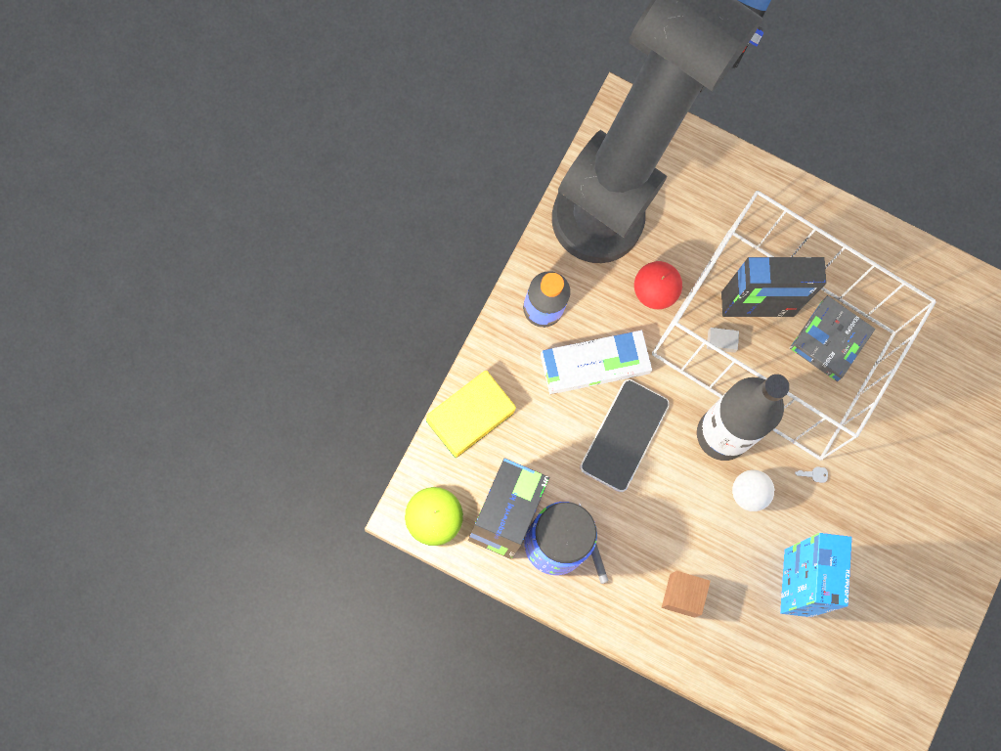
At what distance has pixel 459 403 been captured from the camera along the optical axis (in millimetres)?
2134

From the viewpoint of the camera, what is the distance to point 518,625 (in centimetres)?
279.3

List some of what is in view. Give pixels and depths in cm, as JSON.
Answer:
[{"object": "box", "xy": [832, 338], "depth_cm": 220.9}]

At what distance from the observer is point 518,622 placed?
2794 mm

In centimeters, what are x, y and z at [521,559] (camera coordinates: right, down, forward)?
(2.8, 25.0, 213.3)

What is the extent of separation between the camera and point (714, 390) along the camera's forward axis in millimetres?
2203

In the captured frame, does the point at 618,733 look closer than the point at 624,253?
No

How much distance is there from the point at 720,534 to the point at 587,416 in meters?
0.24

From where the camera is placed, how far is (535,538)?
202.6 cm

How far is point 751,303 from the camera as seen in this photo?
2169 mm

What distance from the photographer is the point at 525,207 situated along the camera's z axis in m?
2.97

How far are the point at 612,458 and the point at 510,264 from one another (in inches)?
12.22

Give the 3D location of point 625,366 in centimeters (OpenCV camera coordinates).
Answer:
(17.3, -1.3, 218.0)

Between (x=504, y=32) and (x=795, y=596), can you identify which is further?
(x=504, y=32)

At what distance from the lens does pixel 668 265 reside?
7.182 feet

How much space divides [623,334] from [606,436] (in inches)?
5.67

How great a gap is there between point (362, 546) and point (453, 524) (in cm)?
76.0
